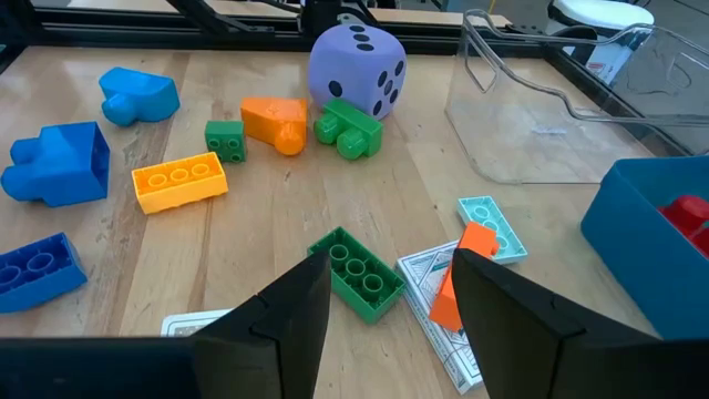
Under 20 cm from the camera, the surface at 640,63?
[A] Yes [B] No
B
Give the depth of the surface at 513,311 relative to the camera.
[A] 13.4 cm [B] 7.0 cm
B
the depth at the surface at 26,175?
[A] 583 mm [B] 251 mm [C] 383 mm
B
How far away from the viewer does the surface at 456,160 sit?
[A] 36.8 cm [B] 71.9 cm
A
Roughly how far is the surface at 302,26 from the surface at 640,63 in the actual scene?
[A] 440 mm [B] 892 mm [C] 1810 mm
A
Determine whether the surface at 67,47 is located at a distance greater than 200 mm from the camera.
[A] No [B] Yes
B
